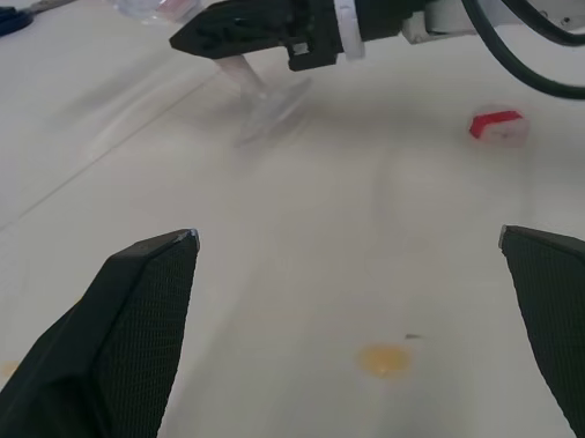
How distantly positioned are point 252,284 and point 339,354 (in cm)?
5.5

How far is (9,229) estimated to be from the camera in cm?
26.2

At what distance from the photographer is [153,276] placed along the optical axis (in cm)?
7.8

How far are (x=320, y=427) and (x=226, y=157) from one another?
0.19 meters

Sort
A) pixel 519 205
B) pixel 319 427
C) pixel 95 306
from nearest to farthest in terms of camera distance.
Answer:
pixel 95 306
pixel 319 427
pixel 519 205

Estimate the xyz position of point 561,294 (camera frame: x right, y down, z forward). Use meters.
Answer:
(0.047, 0.013, 0.078)

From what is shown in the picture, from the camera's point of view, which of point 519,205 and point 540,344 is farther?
point 519,205

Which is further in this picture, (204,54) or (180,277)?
(204,54)

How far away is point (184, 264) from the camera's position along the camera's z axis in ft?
0.31

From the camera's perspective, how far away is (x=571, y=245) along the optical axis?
8.0 cm

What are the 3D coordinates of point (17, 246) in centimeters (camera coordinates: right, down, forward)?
(-14.7, 1.5, 25.2)

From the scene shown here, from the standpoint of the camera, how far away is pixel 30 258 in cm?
24.4

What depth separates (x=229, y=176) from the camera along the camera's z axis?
289mm

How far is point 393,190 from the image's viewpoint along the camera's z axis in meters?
0.27

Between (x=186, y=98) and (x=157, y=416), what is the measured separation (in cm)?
33.0

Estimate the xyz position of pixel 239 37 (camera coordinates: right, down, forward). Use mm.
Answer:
(-30, -104, 262)

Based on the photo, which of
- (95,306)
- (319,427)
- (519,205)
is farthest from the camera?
(519,205)

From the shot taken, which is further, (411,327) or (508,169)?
(508,169)

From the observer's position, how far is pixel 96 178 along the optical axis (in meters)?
0.30

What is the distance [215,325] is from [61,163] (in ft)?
0.59

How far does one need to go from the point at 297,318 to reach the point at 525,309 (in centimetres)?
12.5

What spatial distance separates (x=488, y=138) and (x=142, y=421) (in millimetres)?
288

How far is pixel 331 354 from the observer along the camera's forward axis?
0.19m
